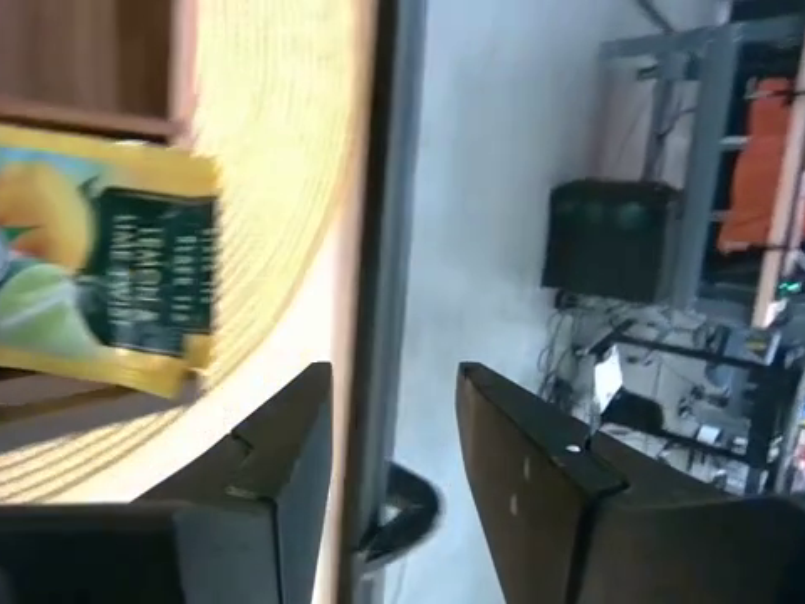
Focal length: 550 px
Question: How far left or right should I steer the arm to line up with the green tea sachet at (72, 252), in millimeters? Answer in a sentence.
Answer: The lateral offset of the green tea sachet at (72, 252) from the gripper fingertips is 81 mm to the left.

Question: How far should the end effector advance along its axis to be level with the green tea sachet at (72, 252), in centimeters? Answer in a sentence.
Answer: Along the gripper's pointing direction, the green tea sachet at (72, 252) lies ahead of the fingertips by 3.6 cm.

